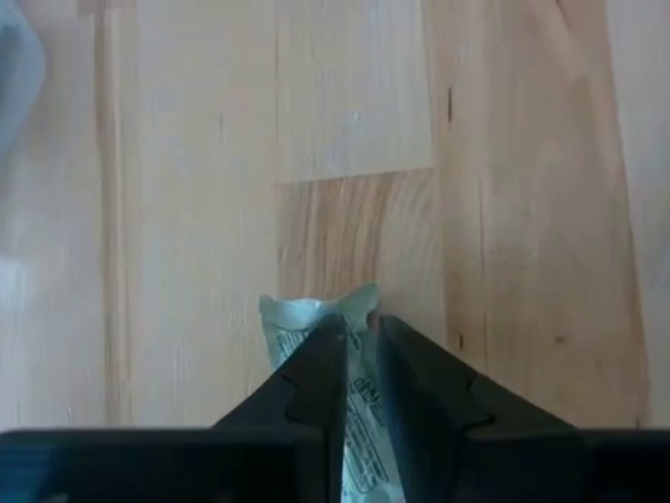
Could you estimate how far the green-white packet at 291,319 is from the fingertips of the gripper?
I estimate 2.1 cm.
